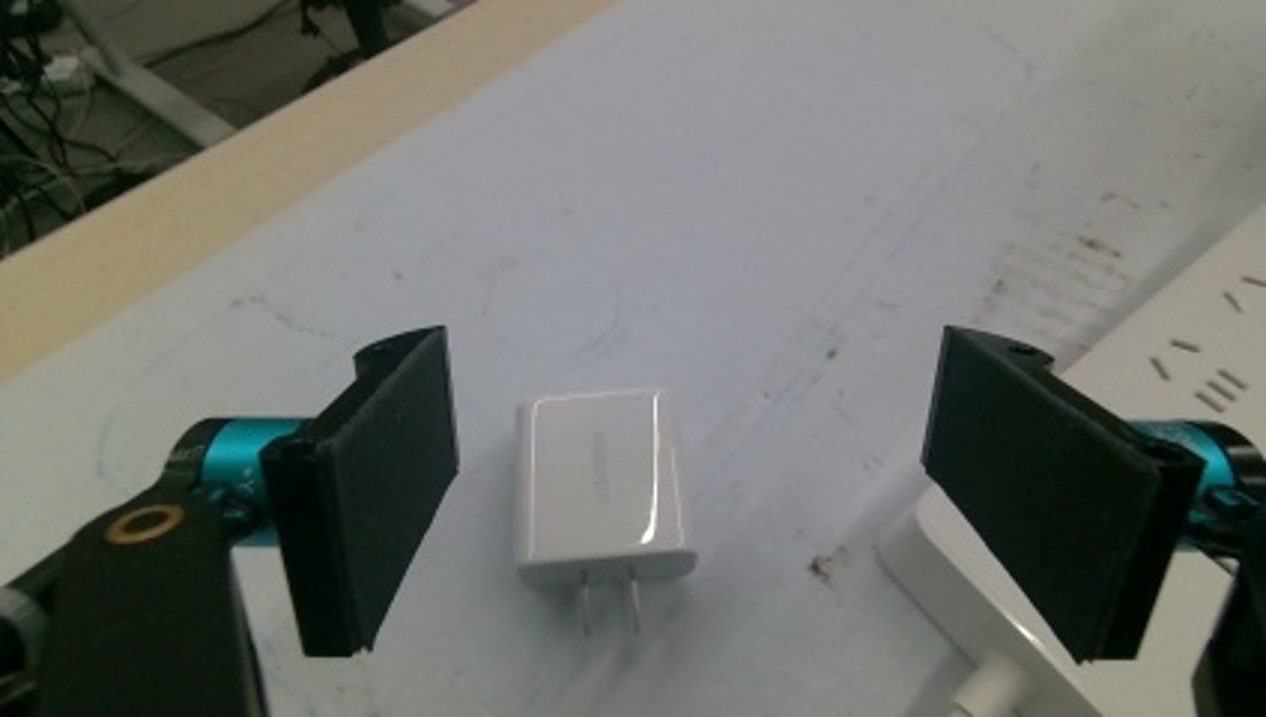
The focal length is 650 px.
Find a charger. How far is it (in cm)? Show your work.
Position in the image: (598, 512)
Endpoints: (517, 519), (683, 505)
Apparent span = sqrt((683 - 517)^2 + (519 - 505)^2) = 167 px
Real span ≈ 4.3 cm
Distance = focal length * real span / apparent span = 650 * 4.3 / 167 = 16.7 cm
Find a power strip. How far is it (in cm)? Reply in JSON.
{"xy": [1174, 365], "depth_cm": 18.9}
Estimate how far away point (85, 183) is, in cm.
119.1
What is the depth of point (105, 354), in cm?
22.6
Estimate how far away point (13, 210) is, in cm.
113.5
